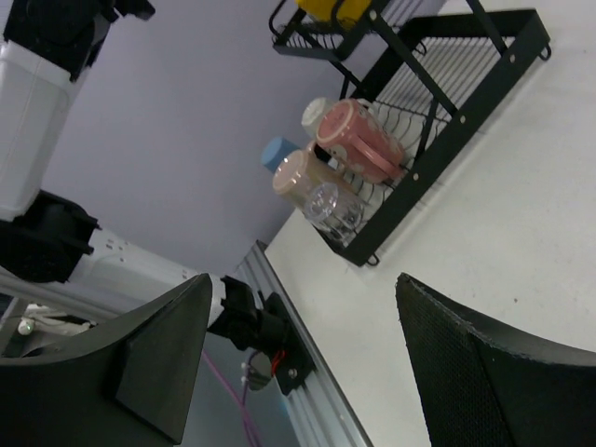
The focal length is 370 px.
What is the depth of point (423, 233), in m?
0.507
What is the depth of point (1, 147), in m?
0.324
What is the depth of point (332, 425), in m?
0.467
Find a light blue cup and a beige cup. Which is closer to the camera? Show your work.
Light blue cup: at (277, 149), depth ≈ 62.9 cm
Beige cup: at (298, 173), depth ≈ 55.9 cm
Comparison: 55.9 < 62.9
Closer to the camera: beige cup
